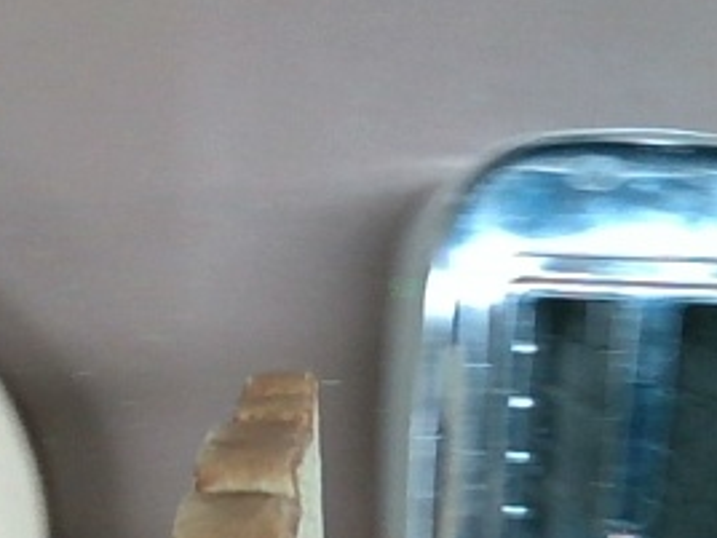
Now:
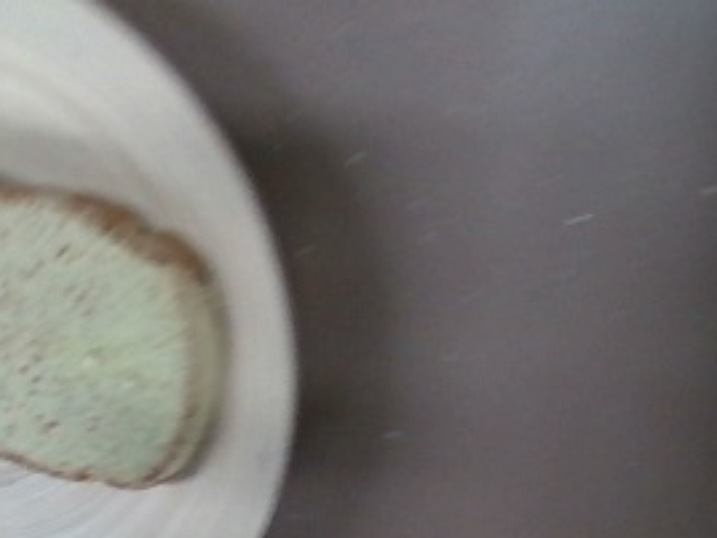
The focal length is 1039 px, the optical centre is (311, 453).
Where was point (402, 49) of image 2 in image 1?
[110, 299]
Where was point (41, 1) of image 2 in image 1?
out of view
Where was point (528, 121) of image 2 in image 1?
[199, 344]
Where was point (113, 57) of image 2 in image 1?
out of view
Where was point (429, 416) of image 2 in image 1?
out of view
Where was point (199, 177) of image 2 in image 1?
out of view
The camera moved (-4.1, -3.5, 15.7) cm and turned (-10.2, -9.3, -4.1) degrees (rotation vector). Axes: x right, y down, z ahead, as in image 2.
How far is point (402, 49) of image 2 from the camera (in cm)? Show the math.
In image 1: (110, 299)
Lens distortion: small
Corrected for the turn = (110, 299) rotated by (10.2, 9.3, 4.1) degrees = (295, 98)
Disparity in x = 295 - 402 = -107 px
Pixels from centre = 295 - 311 = -16 px
Depth = (focal length * move right - pixels from centre * move ahead) / disparity = (1039 * (-4.1) - (-16) * 15.7) / (-107) = (-4259.9 - (-251.2)) / (-107) = -4008.7 / (-107) = 37.5 cm
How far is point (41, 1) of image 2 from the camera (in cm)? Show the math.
In image 1: out of view, so can't triangulate
Depth ~ 35.7 cm
